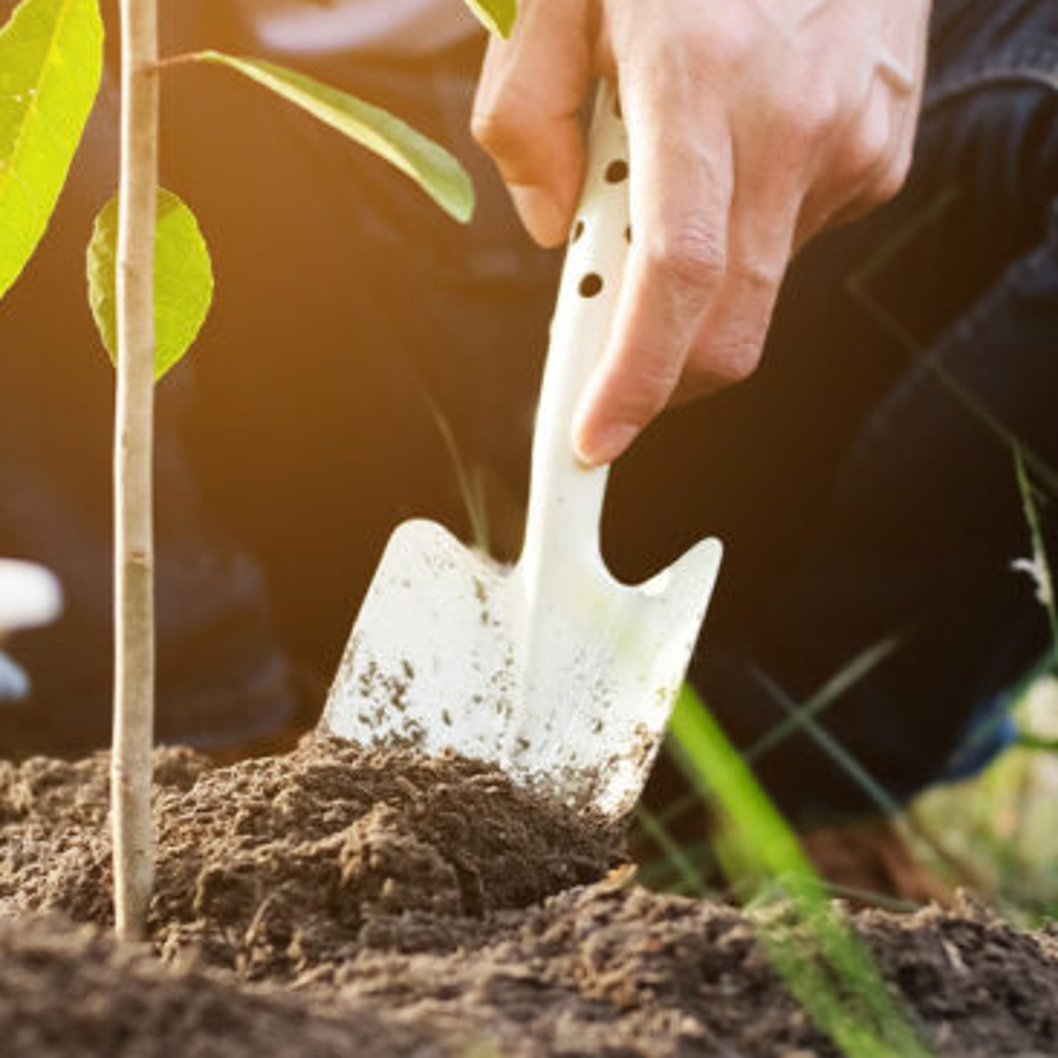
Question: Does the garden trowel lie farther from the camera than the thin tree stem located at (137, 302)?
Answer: yes

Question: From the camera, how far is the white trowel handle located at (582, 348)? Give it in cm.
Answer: 62.3

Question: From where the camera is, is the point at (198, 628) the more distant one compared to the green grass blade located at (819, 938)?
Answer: yes

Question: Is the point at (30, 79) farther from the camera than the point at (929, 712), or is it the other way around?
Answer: point at (929, 712)

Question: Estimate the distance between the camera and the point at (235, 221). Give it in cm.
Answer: 81.3

